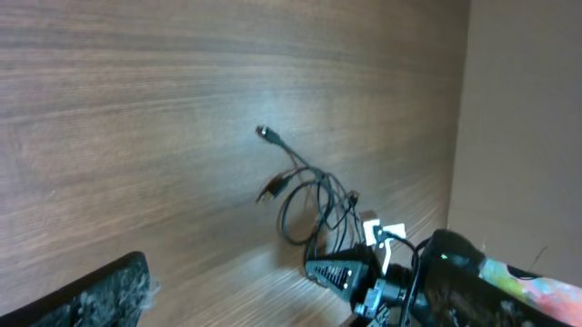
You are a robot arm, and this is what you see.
depth from camera for point (436, 76)
[meters] A rough figure will do.
0.66 m
How far into the scene is point (403, 163), counting from the camera (meters)? A rough figure will do.
0.61 m
Give an estimate of the distance between point (436, 76) and point (456, 258). [meters] A rough figure will do.
0.45 m
Is it more than 0.5 m from the camera to point (113, 88)? True or false?
false
